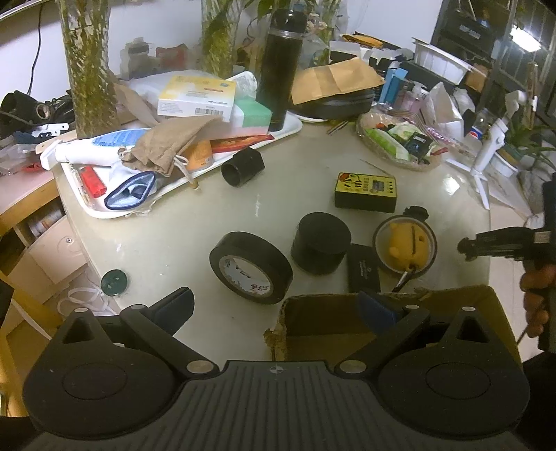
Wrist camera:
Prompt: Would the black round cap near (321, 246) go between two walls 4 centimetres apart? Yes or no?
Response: no

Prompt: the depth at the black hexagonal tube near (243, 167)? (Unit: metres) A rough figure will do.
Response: ~0.33 metres

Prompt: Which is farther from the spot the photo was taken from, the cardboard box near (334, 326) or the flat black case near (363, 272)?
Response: the flat black case

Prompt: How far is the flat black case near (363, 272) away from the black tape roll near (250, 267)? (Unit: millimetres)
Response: ~132 millimetres

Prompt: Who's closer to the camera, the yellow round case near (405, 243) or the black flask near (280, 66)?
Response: the yellow round case

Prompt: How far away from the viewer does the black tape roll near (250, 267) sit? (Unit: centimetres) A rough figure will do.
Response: ~21 centimetres

